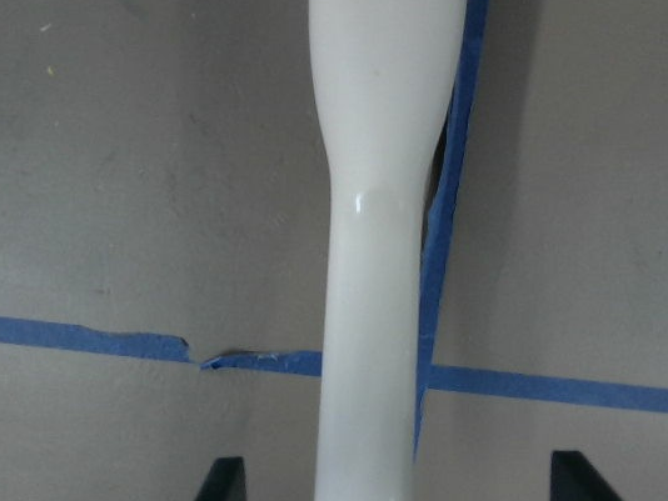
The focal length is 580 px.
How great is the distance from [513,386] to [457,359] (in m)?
0.024

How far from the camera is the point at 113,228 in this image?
0.663 feet

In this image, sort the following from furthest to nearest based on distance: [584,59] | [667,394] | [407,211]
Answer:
[667,394] > [584,59] > [407,211]

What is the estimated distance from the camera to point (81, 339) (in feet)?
0.691

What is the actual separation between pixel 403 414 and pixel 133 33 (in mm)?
144

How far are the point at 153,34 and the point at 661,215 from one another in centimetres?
18.0

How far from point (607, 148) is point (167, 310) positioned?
16.2cm

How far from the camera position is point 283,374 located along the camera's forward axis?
21.2cm

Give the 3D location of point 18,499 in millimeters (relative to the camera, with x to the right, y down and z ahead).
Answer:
(-123, 97, 225)

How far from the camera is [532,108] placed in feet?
0.624

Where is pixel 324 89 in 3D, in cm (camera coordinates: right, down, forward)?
(-0.2, -3.9, 14.2)

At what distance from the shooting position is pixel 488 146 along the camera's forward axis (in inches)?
7.60

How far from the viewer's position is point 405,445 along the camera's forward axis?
14.4 cm

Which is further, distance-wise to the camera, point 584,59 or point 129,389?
point 129,389

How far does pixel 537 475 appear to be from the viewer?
0.717 ft

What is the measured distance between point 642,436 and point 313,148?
0.163 metres

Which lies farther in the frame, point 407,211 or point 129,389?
point 129,389

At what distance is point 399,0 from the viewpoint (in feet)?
0.432

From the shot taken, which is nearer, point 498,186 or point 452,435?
point 498,186

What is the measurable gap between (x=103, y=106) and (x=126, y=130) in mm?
10

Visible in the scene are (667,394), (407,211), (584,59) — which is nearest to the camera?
(407,211)

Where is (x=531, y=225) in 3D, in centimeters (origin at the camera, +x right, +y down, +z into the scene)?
(6.8, -0.9, 19.8)

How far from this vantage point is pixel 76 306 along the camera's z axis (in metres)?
0.208
